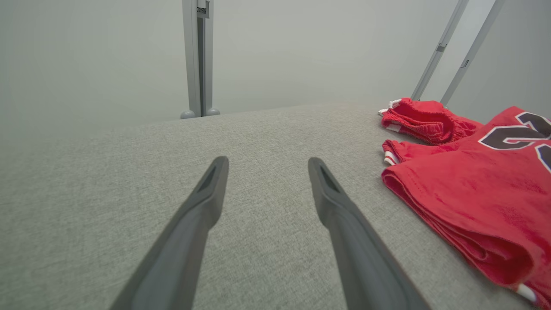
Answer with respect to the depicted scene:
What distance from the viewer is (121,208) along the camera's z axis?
0.153m

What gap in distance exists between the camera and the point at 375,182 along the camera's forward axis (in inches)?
8.53

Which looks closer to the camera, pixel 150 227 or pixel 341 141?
pixel 150 227

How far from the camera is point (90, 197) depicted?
158mm

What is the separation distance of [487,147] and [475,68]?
0.985 m

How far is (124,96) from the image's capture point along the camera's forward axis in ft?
1.590

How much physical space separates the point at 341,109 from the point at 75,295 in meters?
0.407

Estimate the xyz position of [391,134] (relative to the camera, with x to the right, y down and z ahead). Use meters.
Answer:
(0.181, -0.021, 0.325)

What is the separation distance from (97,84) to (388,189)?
583mm

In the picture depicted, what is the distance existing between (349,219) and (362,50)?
0.842m

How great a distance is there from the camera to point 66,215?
14.2 cm

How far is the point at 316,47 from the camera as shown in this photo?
0.667 m

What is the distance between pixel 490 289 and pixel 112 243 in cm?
26.3

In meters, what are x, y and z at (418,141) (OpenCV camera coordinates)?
(0.212, -0.009, 0.307)

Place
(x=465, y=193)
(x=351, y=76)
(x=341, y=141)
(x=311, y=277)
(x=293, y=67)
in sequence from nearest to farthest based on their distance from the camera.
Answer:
(x=311, y=277) → (x=465, y=193) → (x=341, y=141) → (x=293, y=67) → (x=351, y=76)

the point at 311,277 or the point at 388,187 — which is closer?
the point at 311,277

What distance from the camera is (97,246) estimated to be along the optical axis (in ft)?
0.416

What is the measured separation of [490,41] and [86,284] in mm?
1333

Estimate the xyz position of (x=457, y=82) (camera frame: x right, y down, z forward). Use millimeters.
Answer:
(846, -303, 941)

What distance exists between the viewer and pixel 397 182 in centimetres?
20.6

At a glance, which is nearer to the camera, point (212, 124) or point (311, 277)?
point (311, 277)

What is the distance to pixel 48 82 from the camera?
40.0 cm

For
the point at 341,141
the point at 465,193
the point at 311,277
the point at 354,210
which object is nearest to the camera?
the point at 354,210
